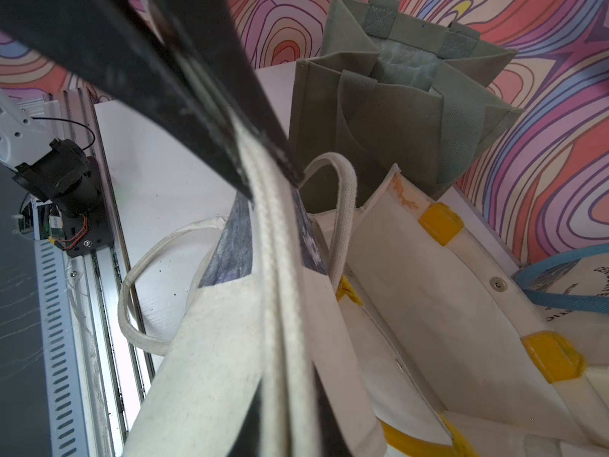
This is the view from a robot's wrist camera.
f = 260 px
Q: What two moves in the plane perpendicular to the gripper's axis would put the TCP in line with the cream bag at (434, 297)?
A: You'd move 19.0 cm to the right and 14.6 cm down.
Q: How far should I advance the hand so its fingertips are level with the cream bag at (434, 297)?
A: Approximately 21.0 cm.
